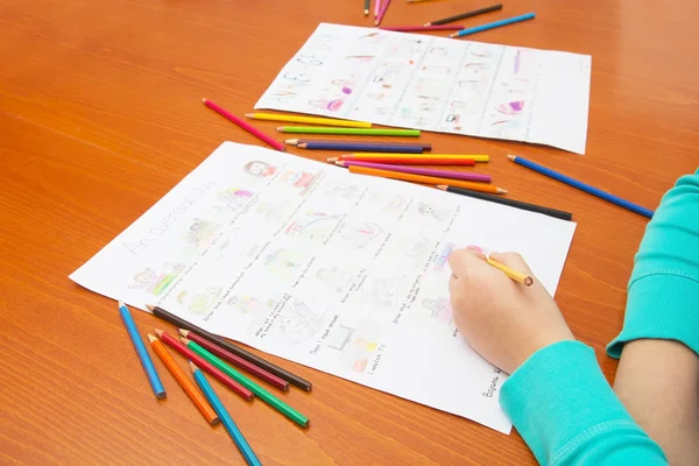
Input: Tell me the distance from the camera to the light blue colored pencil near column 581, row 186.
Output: 110.1 centimetres.
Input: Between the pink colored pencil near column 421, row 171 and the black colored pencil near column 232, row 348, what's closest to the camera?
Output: The black colored pencil.
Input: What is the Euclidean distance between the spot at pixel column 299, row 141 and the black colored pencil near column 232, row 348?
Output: 32.1 centimetres.
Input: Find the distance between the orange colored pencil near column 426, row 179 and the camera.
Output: 111.8 centimetres.
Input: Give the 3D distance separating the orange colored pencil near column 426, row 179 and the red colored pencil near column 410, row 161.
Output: 3.8 centimetres.
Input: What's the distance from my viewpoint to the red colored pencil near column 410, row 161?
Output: 114.4 centimetres.
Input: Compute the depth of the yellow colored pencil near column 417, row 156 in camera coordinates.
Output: 114.3 centimetres.
